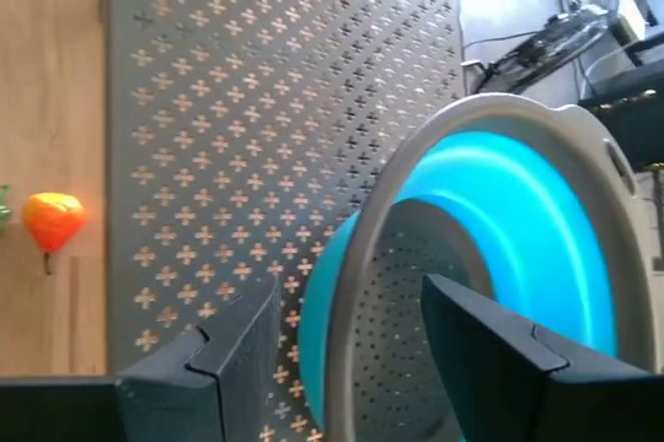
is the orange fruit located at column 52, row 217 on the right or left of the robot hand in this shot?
left
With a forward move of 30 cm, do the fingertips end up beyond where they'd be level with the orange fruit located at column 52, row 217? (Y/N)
Y
